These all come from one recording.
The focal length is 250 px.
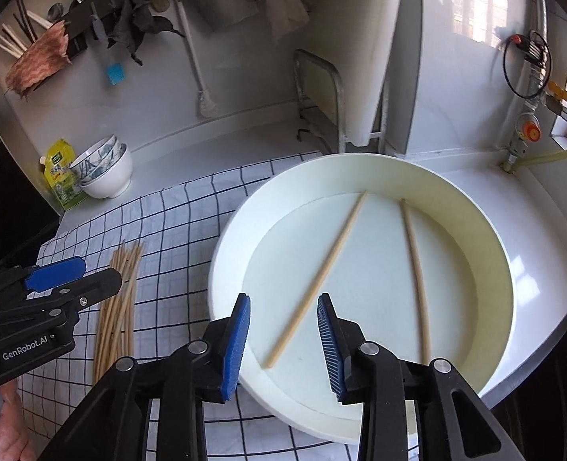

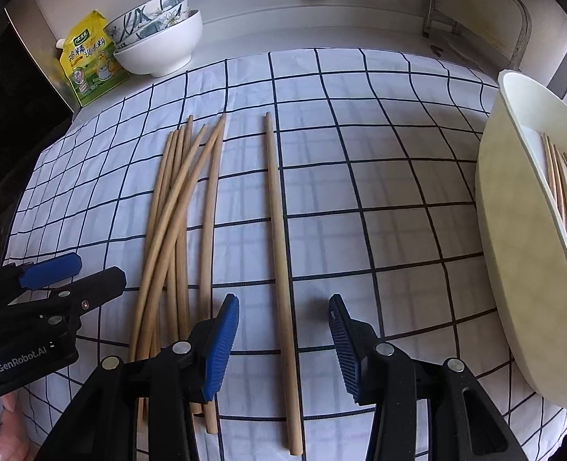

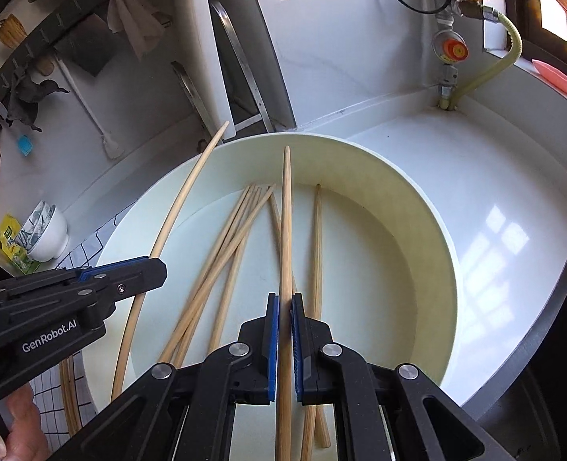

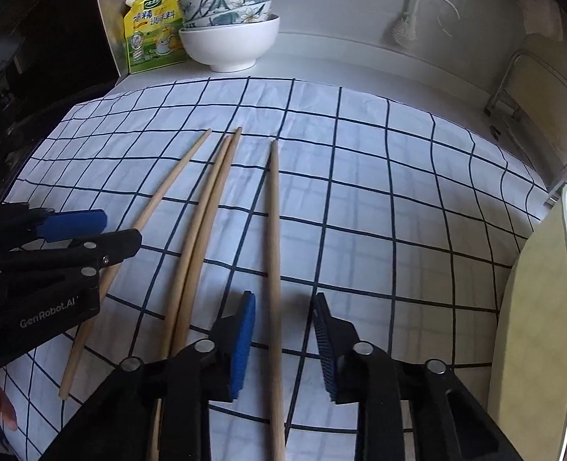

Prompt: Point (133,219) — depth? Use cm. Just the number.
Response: 15.0

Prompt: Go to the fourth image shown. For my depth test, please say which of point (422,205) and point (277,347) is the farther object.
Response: point (422,205)

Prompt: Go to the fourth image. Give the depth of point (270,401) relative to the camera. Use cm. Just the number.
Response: 9.8

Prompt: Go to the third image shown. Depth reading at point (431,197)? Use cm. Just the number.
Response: 23.0

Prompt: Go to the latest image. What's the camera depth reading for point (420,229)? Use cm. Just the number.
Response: 15.2

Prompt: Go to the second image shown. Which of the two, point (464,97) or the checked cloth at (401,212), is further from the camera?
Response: point (464,97)

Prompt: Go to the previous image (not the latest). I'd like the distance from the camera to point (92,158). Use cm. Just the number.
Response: 39.3

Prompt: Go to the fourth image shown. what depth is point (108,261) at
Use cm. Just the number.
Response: 10.4

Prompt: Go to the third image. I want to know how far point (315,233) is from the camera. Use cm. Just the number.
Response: 20.4

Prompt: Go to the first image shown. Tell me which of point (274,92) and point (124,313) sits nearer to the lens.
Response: point (124,313)

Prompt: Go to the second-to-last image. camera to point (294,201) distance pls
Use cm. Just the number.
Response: 23.6

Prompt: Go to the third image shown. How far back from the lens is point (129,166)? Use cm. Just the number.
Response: 44.5

